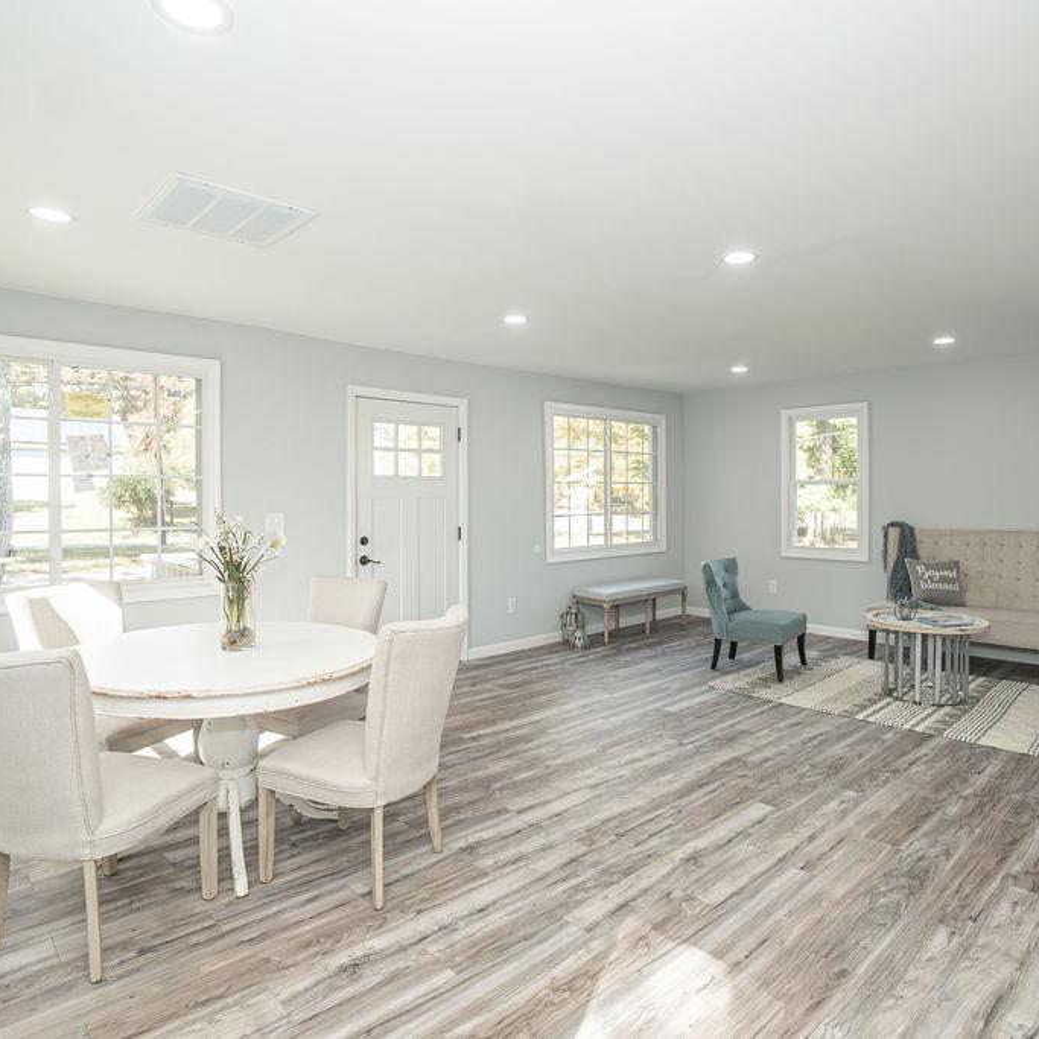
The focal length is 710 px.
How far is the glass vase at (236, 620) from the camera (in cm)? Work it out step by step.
Edge pixels: (238, 581), (238, 650)
Real size ≈ 28.7 cm
Apparent size = 650 - 581 = 69 px
Depth = focal length · real size / apparent size = 710 · 28.7 / 69 = 295.3 cm
